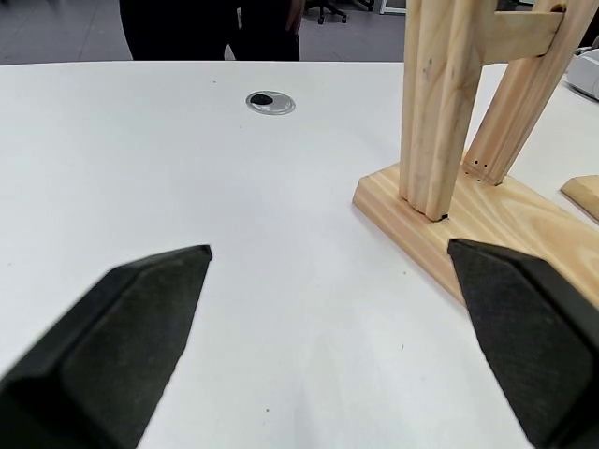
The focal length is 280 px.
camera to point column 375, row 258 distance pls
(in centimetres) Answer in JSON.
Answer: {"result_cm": 23.6}
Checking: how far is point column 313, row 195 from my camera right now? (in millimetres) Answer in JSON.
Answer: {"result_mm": 278}
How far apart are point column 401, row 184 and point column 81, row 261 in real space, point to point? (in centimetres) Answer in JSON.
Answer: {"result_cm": 24.9}
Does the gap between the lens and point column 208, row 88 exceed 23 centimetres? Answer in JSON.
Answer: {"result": true}
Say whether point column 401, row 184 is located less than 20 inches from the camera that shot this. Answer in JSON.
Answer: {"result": true}
